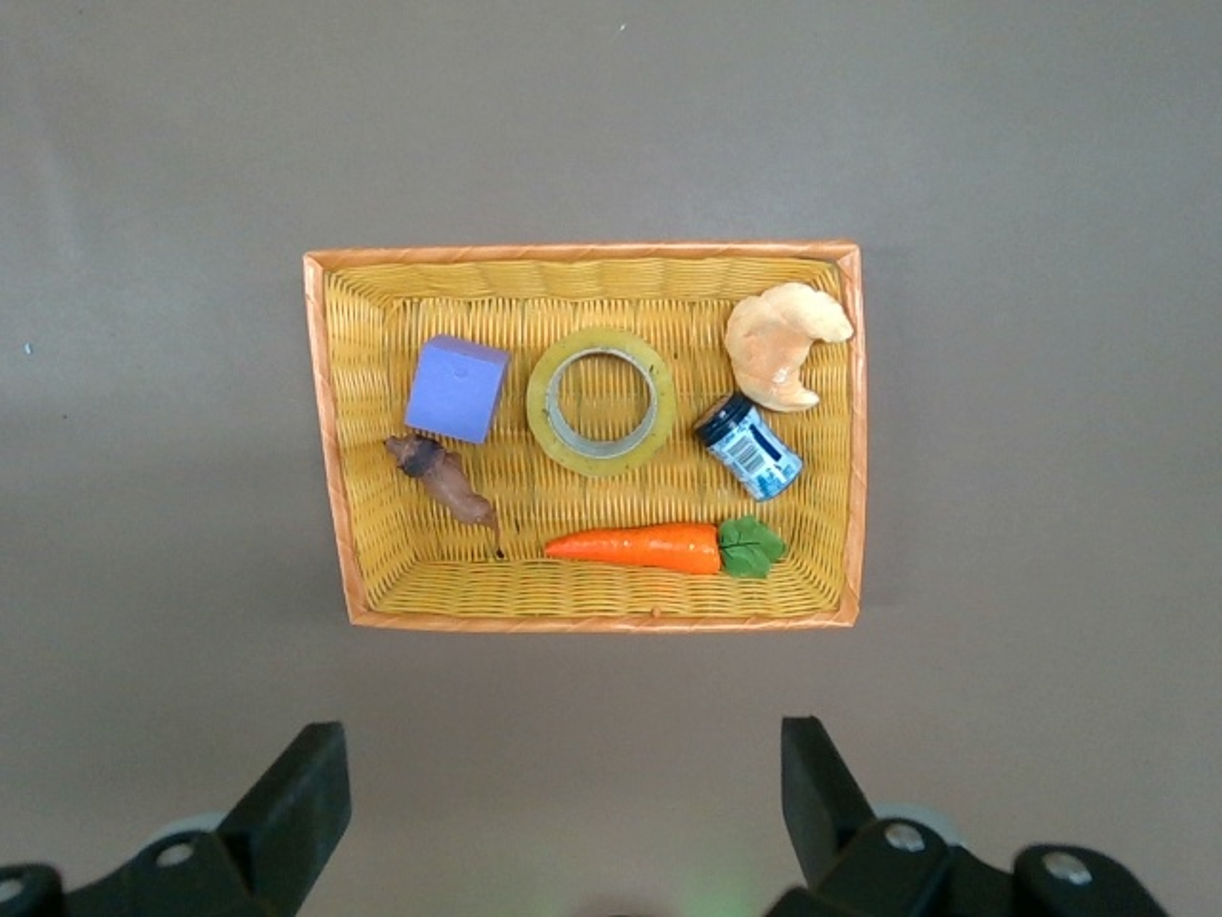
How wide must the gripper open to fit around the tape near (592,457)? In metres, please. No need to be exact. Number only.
0.11
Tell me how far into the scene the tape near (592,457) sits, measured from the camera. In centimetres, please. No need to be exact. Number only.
56
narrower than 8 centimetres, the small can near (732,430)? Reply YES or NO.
YES
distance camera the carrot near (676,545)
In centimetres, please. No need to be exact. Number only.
59
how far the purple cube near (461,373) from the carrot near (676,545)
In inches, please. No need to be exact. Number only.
8
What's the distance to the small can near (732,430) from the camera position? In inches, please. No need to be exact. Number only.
22
